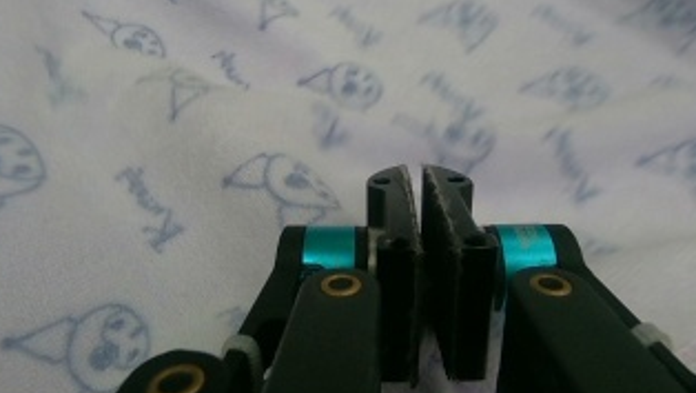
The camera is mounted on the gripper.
1. Say how far the spot at pixel (282, 32) is from the spot at pixel (309, 360). [centimetres] Just the number.
16.9
2. Distance of the spot at pixel (595, 5) relative to the spot at pixel (577, 69) in centimetres? Just the number.
4.4
3. how far away is the spot at pixel (595, 5) from the camera in this shot
[centimetres] Just the number.
20.1
4. What's the distance to the spot at pixel (364, 154) from the camera position in centimetres? Just the number.
16.2
5. Camera distance of the spot at pixel (304, 49) in centimetres? Just the number.
19.3
